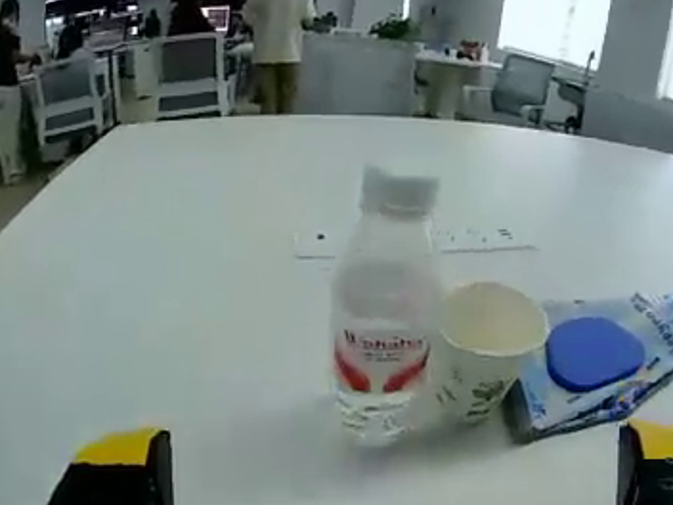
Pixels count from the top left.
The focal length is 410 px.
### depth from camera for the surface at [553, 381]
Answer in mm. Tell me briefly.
The surface at [553, 381] sits 266 millimeters from the camera.

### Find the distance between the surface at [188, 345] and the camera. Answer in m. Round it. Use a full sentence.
The camera is separated from the surface at [188, 345] by 0.31 meters.

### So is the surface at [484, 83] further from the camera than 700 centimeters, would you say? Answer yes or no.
no

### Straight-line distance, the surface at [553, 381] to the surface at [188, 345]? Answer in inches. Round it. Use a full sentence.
In the real scene, the surface at [553, 381] and the surface at [188, 345] are separated by 11 inches, point to point.

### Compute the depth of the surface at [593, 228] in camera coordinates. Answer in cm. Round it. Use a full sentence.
From the lens, the surface at [593, 228] is about 51 centimeters away.

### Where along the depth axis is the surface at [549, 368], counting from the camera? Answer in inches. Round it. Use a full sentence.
The z-distance from the camera to the surface at [549, 368] is 11 inches.

